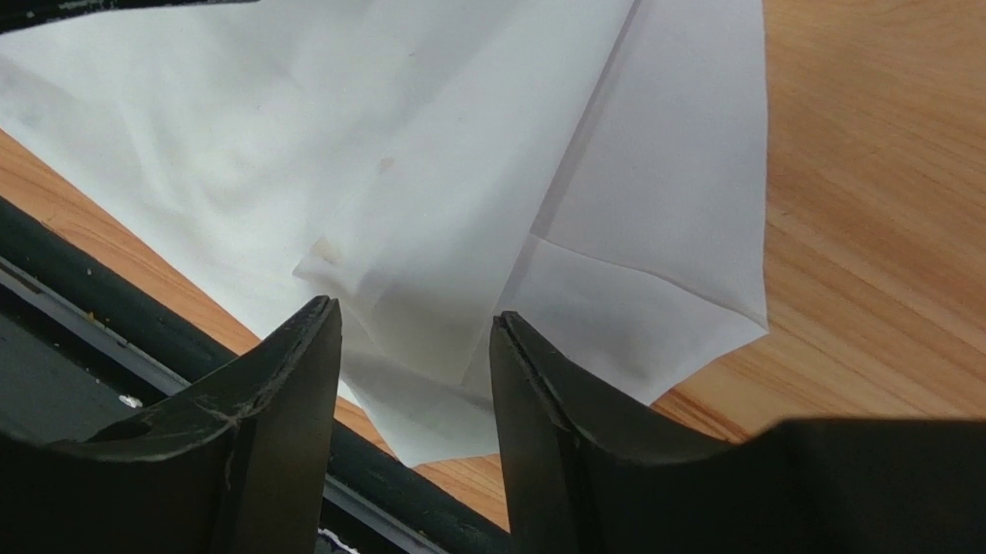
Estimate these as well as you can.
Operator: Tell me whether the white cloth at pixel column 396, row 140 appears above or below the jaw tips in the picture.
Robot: above
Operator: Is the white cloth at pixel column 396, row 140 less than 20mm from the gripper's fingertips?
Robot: nope
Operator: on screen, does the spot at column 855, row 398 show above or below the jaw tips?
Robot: below
